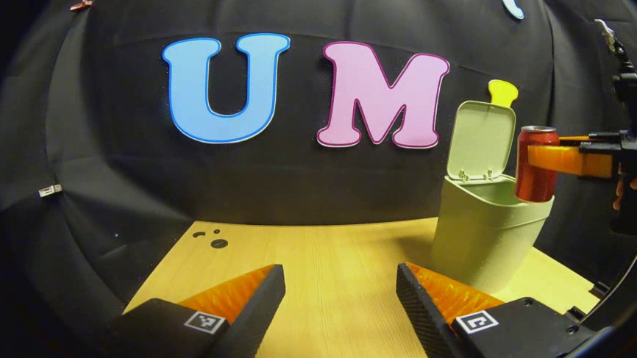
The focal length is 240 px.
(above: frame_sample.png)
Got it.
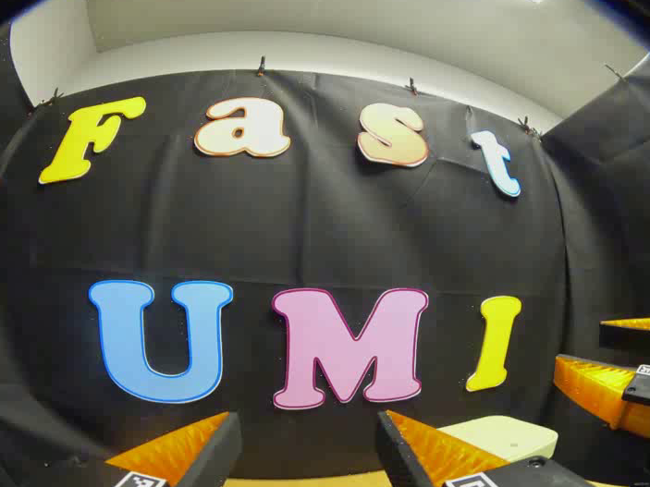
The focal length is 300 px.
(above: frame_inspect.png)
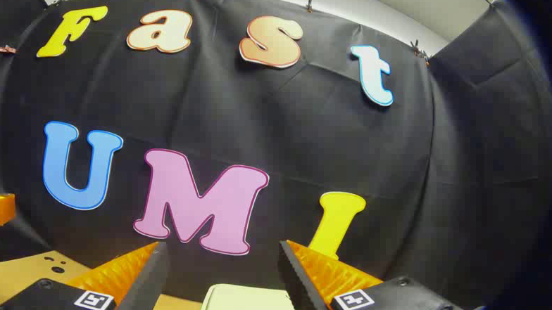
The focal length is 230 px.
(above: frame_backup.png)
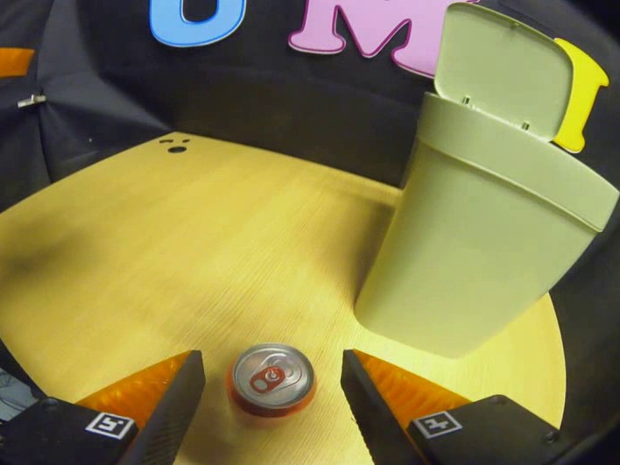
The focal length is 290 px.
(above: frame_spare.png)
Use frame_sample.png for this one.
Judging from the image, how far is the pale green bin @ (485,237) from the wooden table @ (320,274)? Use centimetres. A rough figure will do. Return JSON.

{"result_cm": 40}

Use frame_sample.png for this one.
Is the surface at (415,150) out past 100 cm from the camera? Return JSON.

{"result": false}

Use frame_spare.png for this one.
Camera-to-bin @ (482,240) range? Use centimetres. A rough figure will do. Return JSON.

{"result_cm": 20}

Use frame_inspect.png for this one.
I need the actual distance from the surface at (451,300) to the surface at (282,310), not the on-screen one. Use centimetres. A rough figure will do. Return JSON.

{"result_cm": 42}

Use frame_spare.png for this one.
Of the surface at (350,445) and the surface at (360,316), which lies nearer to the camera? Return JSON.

{"result": "surface at (350,445)"}

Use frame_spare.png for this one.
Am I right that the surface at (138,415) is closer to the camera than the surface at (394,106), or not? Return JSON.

{"result": true}

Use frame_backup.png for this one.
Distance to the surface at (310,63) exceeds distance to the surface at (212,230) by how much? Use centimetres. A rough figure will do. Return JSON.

{"result_cm": 10}

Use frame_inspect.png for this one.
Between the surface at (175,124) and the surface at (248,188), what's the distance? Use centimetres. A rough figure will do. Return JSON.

{"result_cm": 31}

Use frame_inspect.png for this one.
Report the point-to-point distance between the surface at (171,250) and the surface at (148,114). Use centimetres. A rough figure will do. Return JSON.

{"result_cm": 47}

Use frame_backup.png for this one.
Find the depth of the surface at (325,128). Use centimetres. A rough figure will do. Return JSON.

{"result_cm": 67}

